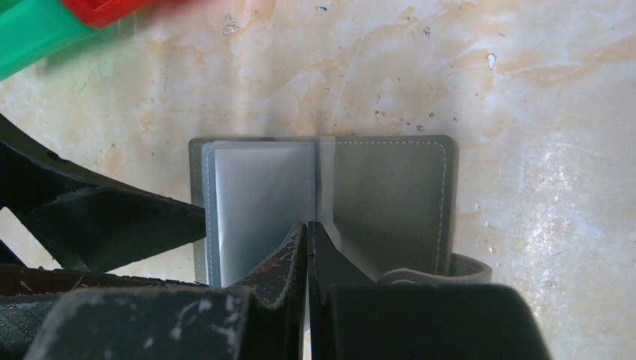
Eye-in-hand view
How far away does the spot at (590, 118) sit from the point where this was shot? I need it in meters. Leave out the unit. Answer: 0.124
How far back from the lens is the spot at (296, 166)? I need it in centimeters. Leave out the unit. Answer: 15.7
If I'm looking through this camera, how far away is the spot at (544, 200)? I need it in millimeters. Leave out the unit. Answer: 133
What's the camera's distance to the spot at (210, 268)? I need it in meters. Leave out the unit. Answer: 0.182
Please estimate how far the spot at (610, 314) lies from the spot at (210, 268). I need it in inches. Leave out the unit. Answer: 7.3
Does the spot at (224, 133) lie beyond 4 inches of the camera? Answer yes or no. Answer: yes
